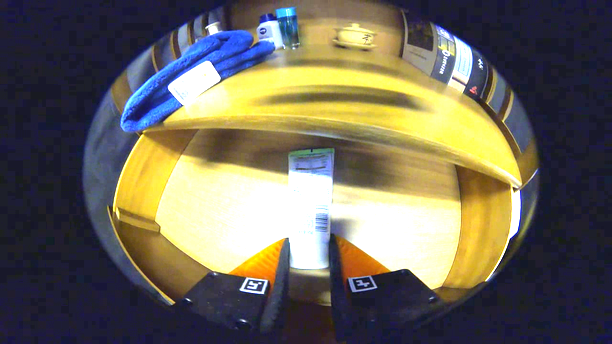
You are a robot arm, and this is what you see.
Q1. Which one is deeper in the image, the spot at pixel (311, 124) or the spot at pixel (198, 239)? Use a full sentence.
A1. Of the spot at pixel (198, 239) and the spot at pixel (311, 124), the more remote from the camera is the spot at pixel (198, 239).

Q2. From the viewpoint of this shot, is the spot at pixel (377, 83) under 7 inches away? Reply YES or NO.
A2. YES

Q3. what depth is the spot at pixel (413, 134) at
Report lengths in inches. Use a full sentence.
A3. From the lens, the spot at pixel (413, 134) is about 2.4 inches away.

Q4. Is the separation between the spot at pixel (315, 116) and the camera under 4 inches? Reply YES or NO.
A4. YES

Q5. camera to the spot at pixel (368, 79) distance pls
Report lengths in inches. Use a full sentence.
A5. The spot at pixel (368, 79) appears at a camera distance of 3.6 inches.

